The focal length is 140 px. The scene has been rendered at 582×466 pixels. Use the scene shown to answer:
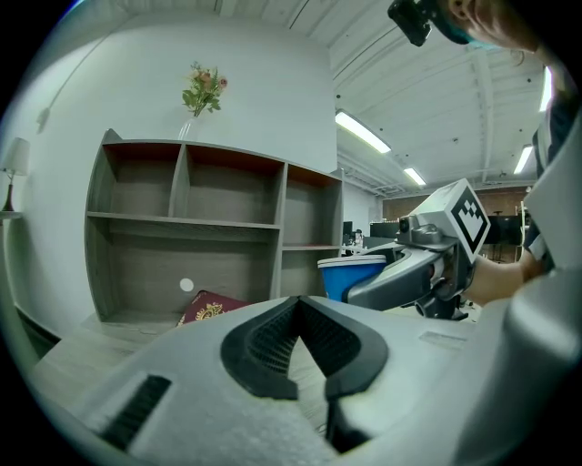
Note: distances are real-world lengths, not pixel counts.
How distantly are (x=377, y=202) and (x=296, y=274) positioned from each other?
516.7 cm

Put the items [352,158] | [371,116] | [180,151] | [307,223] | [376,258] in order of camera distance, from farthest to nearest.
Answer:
[352,158], [371,116], [307,223], [180,151], [376,258]

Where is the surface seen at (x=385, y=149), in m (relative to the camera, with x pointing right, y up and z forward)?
(1.474, 1.321, 1.769)

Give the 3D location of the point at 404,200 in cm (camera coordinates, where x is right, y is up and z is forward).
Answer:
(383.1, 107.8, 393.1)

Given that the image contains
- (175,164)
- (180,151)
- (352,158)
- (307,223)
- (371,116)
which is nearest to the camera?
(180,151)

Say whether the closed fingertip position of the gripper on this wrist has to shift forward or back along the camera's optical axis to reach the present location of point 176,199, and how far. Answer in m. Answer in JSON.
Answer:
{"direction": "forward", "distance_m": 0.194}

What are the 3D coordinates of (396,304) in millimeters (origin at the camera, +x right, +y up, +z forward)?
(84, -59, 88)

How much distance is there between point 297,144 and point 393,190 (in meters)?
4.90

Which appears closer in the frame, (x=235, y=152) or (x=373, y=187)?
(x=235, y=152)

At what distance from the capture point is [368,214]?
14.115 feet

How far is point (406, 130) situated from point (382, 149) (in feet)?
2.16

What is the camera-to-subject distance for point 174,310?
14.69 inches

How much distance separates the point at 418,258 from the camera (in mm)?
96

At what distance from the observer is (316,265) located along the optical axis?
2.104 feet

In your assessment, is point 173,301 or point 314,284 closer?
point 173,301

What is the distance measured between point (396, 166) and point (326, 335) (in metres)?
3.70

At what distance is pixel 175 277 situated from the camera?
386mm

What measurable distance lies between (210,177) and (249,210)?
189 millimetres

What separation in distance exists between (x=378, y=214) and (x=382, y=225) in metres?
2.73

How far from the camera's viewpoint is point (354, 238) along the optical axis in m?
2.96

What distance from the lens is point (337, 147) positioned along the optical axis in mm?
2552

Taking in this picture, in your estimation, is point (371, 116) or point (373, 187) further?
point (373, 187)

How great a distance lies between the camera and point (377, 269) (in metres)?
0.11

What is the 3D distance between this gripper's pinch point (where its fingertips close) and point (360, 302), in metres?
0.05

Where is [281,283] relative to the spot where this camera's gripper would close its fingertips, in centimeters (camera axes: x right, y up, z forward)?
(-5.9, -16.9, 45.8)

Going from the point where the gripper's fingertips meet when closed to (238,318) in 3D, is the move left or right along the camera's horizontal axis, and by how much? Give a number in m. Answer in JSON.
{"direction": "left", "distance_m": 0.041}

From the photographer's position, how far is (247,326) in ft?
0.20
